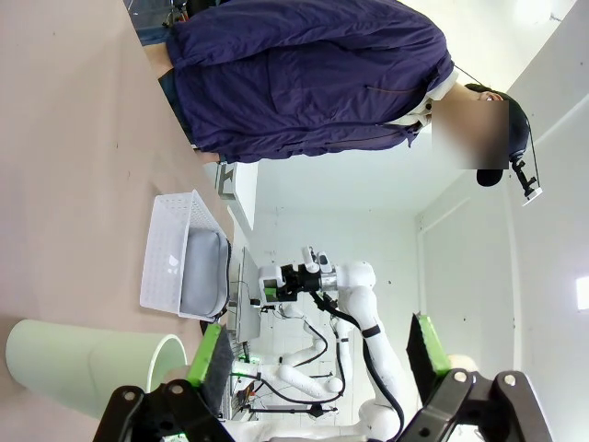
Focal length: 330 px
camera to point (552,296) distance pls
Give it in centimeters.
Relative to the camera, point (552,296) sits at a depth of 171.7 cm.
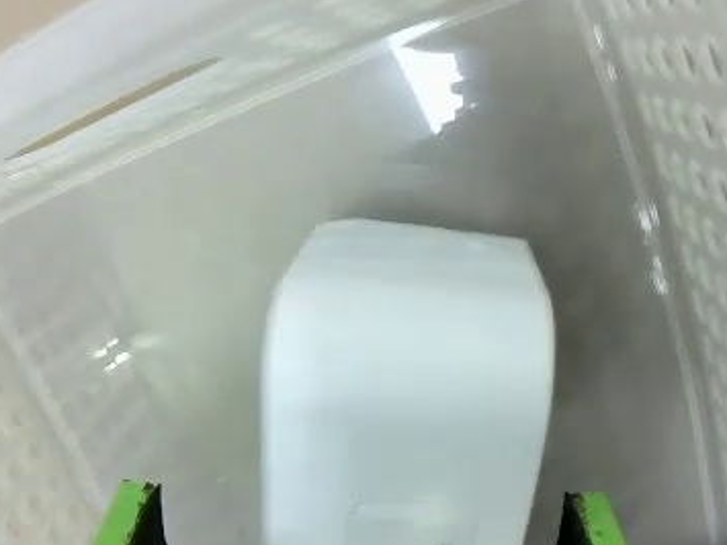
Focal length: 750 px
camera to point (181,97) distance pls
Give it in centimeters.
Relative to the camera, point (181,97) sits at a depth of 16.6 cm.
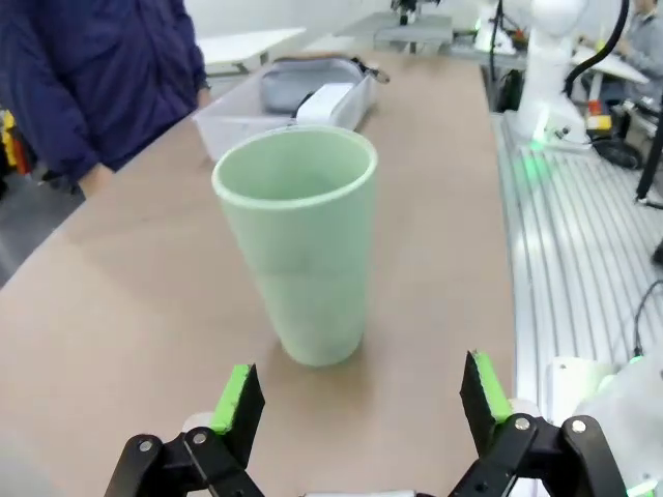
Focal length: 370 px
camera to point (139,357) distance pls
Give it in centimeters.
Relative to the camera, point (139,357) sits at a depth of 29.1 cm.
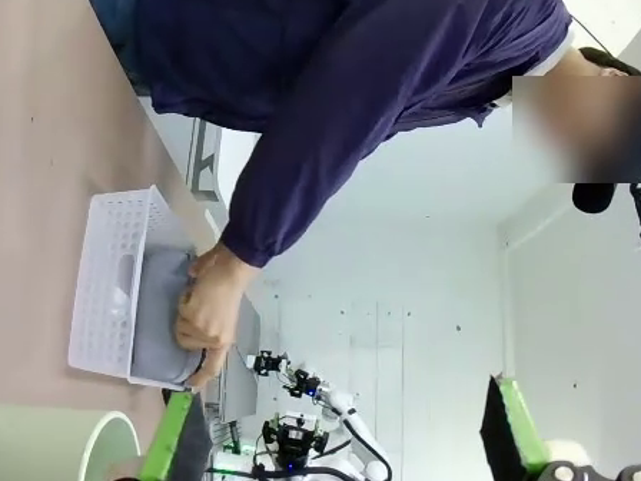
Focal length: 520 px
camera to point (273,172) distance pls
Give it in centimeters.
Relative to the camera, point (273,172) sits at a depth of 56.8 cm.
